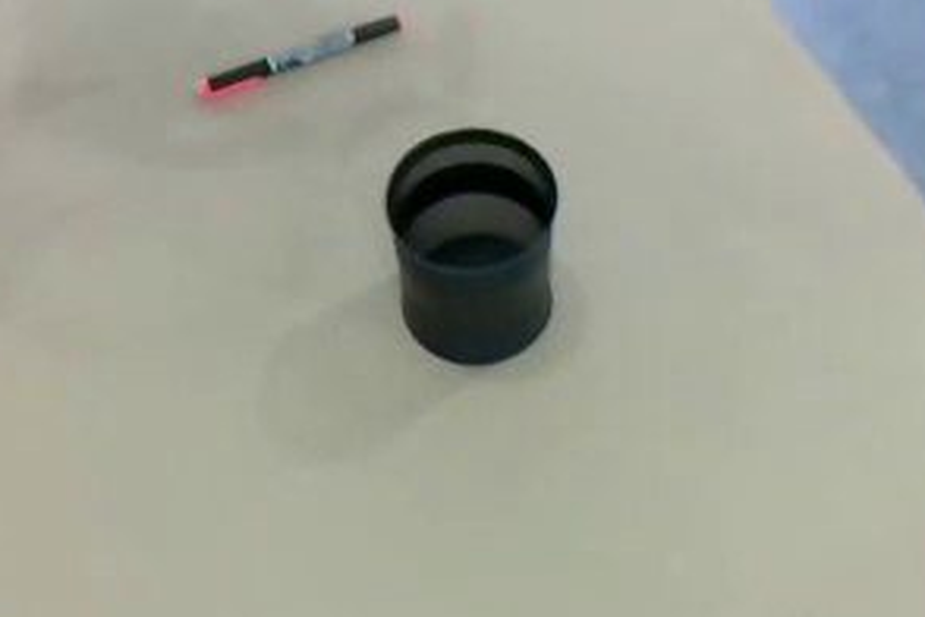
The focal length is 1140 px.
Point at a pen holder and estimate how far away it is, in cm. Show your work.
Position in the image: (470, 199)
Edges: (471, 130), (471, 363)
Span in pixels = 363 - 130 = 233 px
Physical span ~ 12.1 cm
Depth = focal length * physical span / span in pixels = 1140 * 12.1 / 233 = 59.2 cm
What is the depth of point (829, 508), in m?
0.562
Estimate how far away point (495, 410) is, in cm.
59.6
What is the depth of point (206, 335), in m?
0.625
